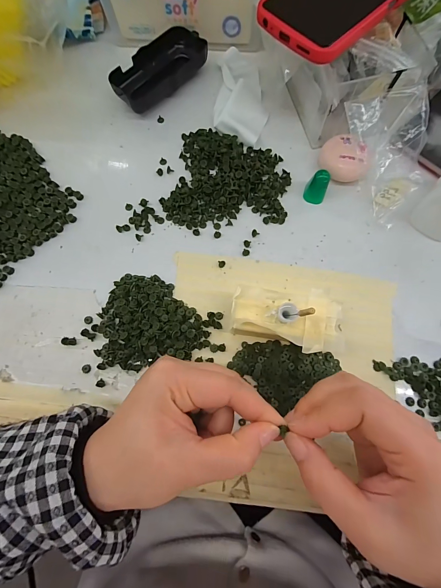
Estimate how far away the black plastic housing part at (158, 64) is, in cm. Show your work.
Edge pixels: (120, 98), (198, 34)
Actual size: about 11.1 cm
Apparent size = sqrt((198 - 120)^2 + (98 - 34)^2) = 101 px
Focal length: about 280 px
Depth = focal length * actual size / apparent size = 280 * 11.1 / 101 = 30.8 cm
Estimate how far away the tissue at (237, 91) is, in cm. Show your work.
Edge pixels: (231, 47), (254, 146)
Actual size: about 11.0 cm
Apparent size = sqrt((254 - 231)^2 + (146 - 47)^2) = 102 px
Depth = focal length * actual size / apparent size = 280 * 11.0 / 102 = 30.2 cm
